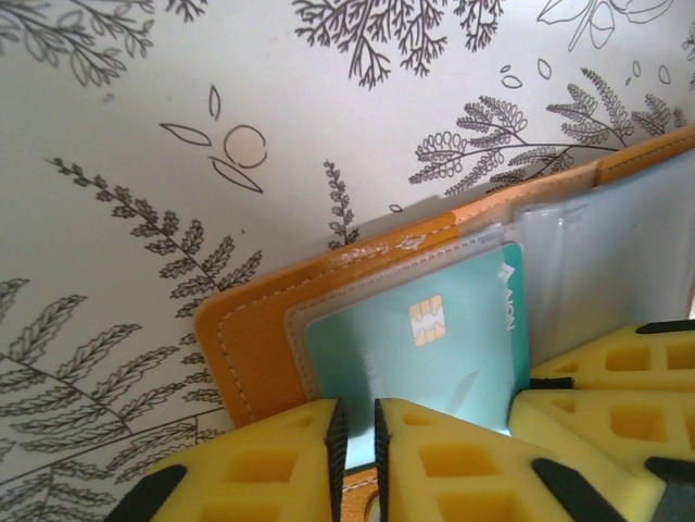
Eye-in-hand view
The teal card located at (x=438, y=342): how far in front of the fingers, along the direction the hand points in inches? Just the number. 0.4
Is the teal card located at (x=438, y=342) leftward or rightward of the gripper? right
